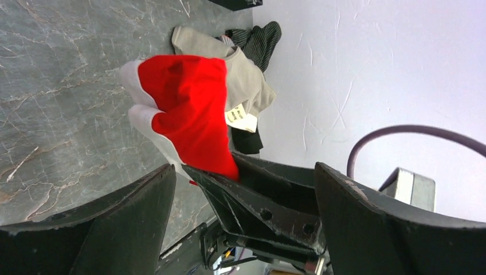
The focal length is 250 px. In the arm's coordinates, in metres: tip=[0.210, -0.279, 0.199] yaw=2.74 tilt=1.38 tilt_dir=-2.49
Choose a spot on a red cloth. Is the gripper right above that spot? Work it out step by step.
Red cloth: pixel (183, 79)
Spot straight below the gripper: (44, 171)
Error right in the picture ≈ -0.032 m (measured in the arm's xy plane; from this camera angle, the point appears right of the landing spot)
Error up in the picture ≈ 0.047 m
Picture right, in the arm's axes = (cos(yaw), sin(yaw)) = (cos(2.74), sin(2.74)) = (-0.920, 0.391)
Picture up, in the arm's axes = (-sin(yaw), cos(yaw)) = (-0.391, -0.920)
Move = error right × picture right + error up × picture up = -0.032 × (-0.920, 0.391) + 0.047 × (-0.391, -0.920) = (0.011, -0.056) m
Target = tip + move = (0.210, -0.279) + (0.011, -0.056) = (0.221, -0.335) m
Length of the move = √(0.011² + (-0.056)²) = 0.057 m
Lined up (within 0.02 m)? 0.057 ≥ 0.02, so no
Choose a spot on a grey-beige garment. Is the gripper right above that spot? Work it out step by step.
Grey-beige garment: pixel (250, 93)
Spot straight below the gripper: (44, 171)
Error right in the picture ≈ 0.314 m
Error up in the picture ≈ 0.157 m
Picture right, in the arm's axes = (cos(yaw), sin(yaw)) = (cos(2.74), sin(2.74)) = (-0.920, 0.391)
Picture up, in the arm's axes = (-sin(yaw), cos(yaw)) = (-0.391, -0.920)
Move = error right × picture right + error up × picture up = 0.314 × (-0.920, 0.391) + 0.157 × (-0.391, -0.920) = (-0.350, -0.022) m
Target = tip + move = (0.210, -0.279) + (-0.350, -0.022) = (-0.140, -0.301) m
Length of the move = √((-0.350)² + (-0.022)²) = 0.351 m
Lined up (within 0.02 m)? 0.351 ≥ 0.02, so no
